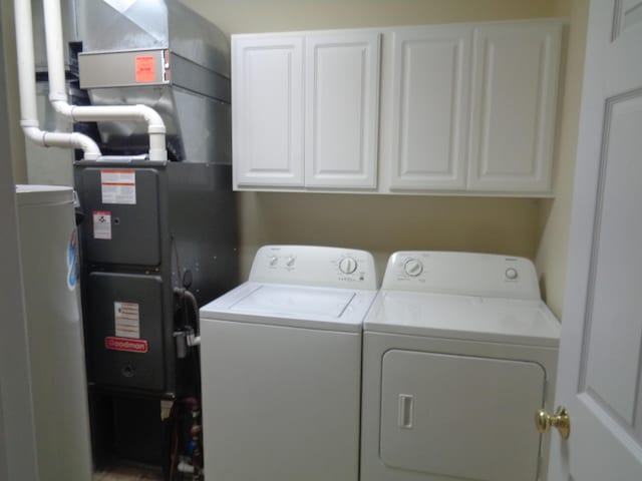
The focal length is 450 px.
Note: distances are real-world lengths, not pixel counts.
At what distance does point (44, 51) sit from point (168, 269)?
4.10ft

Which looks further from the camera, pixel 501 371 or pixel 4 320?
pixel 501 371

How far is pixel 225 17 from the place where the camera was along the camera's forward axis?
2.44 m

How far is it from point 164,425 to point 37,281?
1258 mm

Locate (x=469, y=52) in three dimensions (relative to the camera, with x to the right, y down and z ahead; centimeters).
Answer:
(62, -78, 188)

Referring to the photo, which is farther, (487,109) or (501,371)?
(487,109)

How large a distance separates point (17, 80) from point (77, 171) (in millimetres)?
1006

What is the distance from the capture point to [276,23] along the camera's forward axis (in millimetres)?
2385

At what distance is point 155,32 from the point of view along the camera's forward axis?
188cm

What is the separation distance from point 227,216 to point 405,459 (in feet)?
4.70

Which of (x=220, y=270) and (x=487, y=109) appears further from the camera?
(x=220, y=270)

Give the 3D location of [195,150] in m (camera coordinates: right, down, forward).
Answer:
(-0.59, -0.42, 2.12)

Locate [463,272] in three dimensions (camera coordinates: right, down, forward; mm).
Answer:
(663, 146, 2098)

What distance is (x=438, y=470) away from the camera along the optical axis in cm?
169

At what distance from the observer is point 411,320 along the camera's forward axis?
1729mm

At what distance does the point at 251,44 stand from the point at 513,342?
5.51 feet

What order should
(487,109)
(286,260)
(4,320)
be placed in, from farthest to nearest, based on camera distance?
1. (286,260)
2. (487,109)
3. (4,320)

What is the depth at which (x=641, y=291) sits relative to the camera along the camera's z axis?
0.75 meters

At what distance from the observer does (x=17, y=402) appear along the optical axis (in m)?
0.57

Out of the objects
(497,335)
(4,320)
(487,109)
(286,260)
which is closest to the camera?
(4,320)

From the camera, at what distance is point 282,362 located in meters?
1.78

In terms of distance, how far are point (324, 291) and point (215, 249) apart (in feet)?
1.96

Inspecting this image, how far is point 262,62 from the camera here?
208 cm
